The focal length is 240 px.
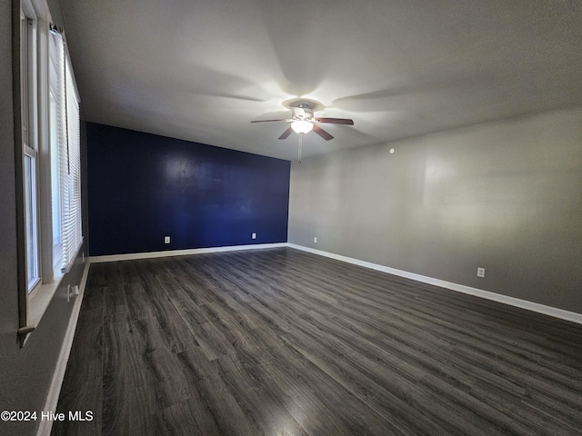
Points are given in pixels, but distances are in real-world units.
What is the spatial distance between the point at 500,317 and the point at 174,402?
334cm

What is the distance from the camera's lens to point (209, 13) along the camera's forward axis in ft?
5.25

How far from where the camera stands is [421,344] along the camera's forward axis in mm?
2109

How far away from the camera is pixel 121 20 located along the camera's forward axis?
1713 mm

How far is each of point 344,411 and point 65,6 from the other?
3.14 metres

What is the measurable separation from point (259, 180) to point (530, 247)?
506 centimetres

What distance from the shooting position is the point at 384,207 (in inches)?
177

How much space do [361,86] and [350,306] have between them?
242 cm

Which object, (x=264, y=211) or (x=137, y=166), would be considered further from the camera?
(x=264, y=211)

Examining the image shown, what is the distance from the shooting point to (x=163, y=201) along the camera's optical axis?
188 inches

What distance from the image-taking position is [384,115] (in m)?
3.17

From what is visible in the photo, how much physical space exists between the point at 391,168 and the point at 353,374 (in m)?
3.61

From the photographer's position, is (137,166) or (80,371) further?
(137,166)

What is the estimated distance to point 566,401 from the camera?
5.11 ft

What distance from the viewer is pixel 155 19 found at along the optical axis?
5.52 ft

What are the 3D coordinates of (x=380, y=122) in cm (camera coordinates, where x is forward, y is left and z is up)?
(340, -127, 136)

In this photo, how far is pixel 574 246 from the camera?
270cm

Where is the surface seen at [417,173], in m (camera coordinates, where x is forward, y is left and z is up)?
(4.01, -2.12, 0.74)

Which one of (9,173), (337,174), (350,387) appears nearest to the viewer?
(9,173)

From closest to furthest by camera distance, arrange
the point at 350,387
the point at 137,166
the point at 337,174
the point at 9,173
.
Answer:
the point at 9,173
the point at 350,387
the point at 137,166
the point at 337,174

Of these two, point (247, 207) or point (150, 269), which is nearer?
point (150, 269)

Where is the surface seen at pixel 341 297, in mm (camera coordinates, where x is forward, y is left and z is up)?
(3119, -655, -1032)

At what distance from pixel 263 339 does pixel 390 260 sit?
3088 mm
